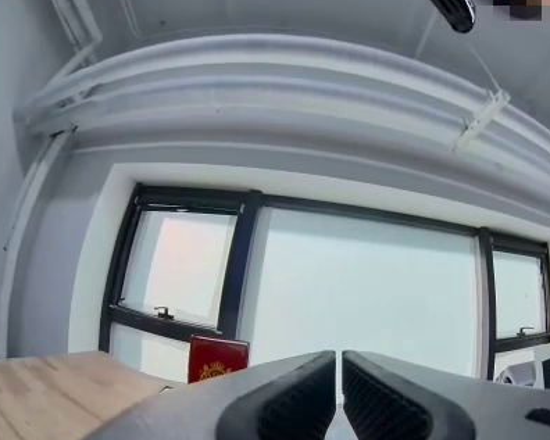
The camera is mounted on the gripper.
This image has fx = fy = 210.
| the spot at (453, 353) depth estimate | 82.7 centimetres. |
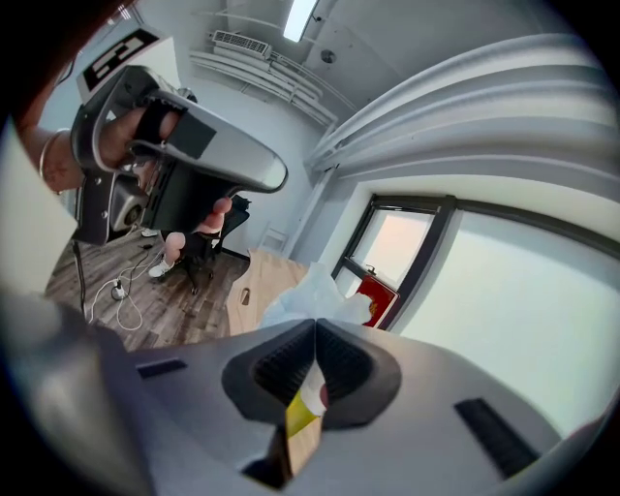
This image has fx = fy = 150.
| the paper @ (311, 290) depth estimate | 13.1 centimetres. |
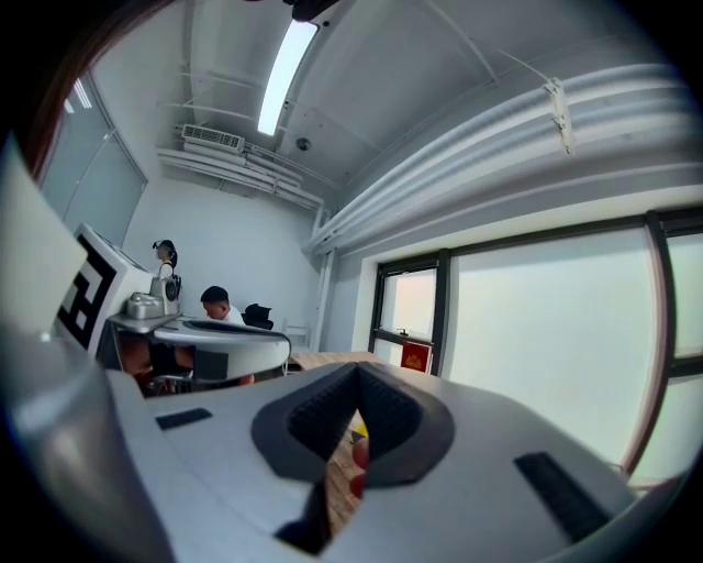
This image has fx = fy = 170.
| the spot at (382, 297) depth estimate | 207.7 centimetres. |
